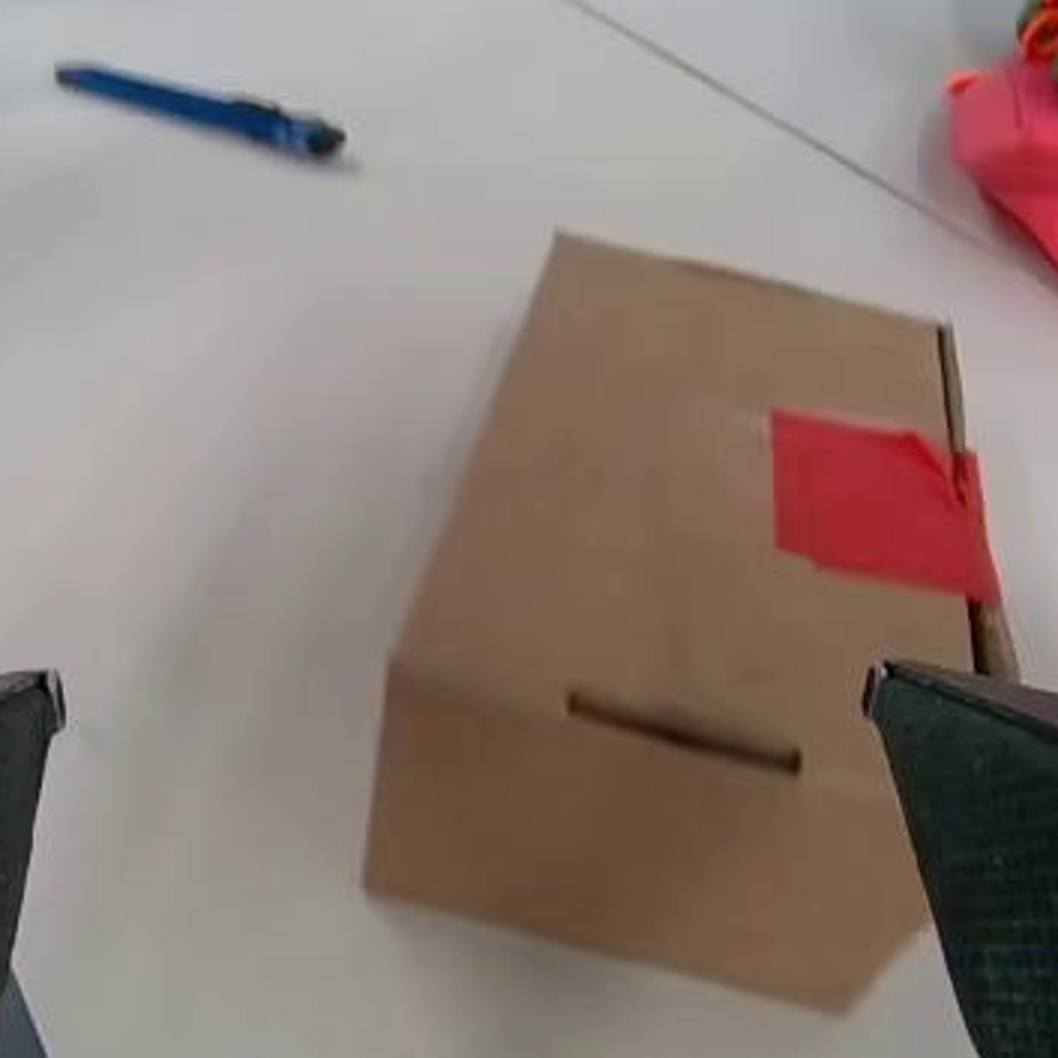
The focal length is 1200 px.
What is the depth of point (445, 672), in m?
0.174
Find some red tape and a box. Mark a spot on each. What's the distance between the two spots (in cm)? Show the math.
Red tape: pixel (873, 502), depth ~ 21.6 cm
Box: pixel (633, 762), depth ~ 17.2 cm
Offset across the image ~ 6.8 cm
Depth offset = 21.6 - 17.2 = 4.4 cm
Total distance = sqrt(offset across the image**2 + depth offset**2) = sqrt(6.8**2 + 4.4**2) = 8.1 cm
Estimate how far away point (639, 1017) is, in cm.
20.1
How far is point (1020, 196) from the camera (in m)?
0.420
